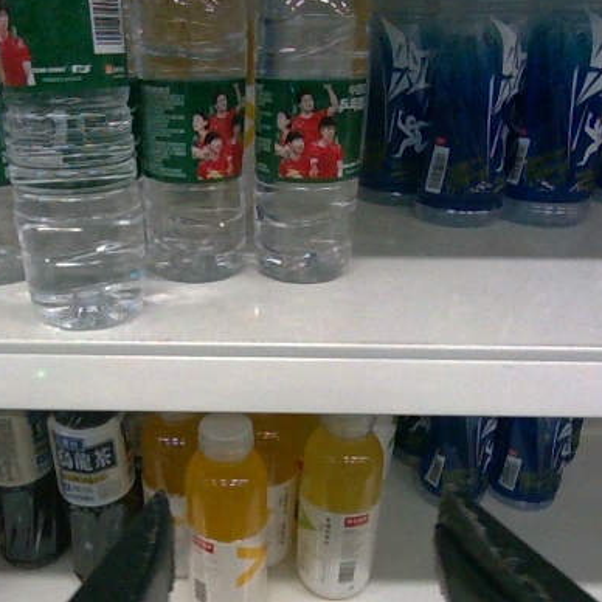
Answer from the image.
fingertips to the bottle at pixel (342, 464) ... 38 cm
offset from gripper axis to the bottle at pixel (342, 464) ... 6 cm right / 23 cm down
